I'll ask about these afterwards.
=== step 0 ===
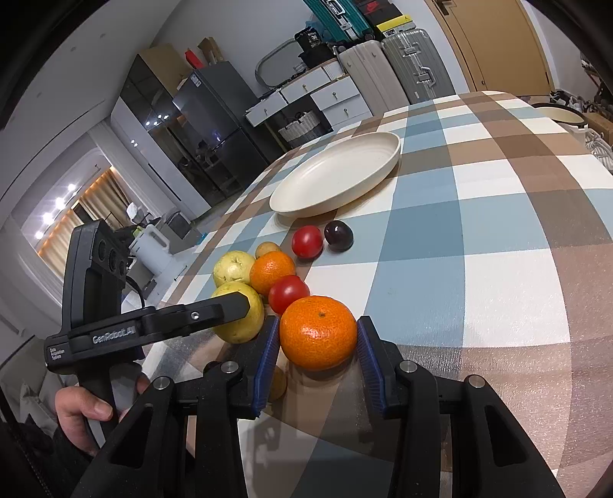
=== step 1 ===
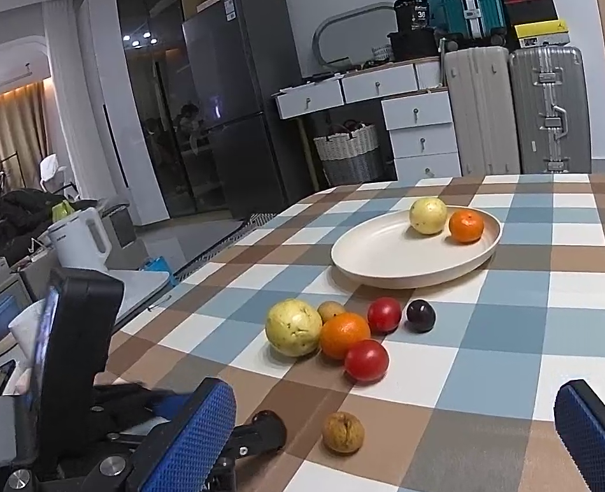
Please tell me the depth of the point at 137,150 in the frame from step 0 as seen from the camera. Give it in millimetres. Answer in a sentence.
It's roughly 2597 mm from the lens.

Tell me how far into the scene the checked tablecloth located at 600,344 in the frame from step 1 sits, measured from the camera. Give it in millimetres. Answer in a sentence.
It's about 221 mm away.

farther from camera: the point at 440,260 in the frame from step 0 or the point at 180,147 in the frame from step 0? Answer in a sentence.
The point at 180,147 in the frame from step 0 is the farther one.

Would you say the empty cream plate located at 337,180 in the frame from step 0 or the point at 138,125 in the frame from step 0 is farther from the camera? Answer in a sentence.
The point at 138,125 in the frame from step 0 is further.

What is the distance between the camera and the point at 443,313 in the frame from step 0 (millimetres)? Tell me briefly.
Approximately 119 mm.

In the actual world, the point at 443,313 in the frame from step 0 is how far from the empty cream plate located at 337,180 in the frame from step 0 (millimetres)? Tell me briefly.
~242 mm

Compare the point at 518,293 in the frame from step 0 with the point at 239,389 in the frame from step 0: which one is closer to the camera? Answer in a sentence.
The point at 239,389 in the frame from step 0 is closer to the camera.

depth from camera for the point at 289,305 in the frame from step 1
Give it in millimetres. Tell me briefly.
Looks like 331 mm.

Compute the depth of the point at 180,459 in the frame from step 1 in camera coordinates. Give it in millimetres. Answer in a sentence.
That's 80 mm.

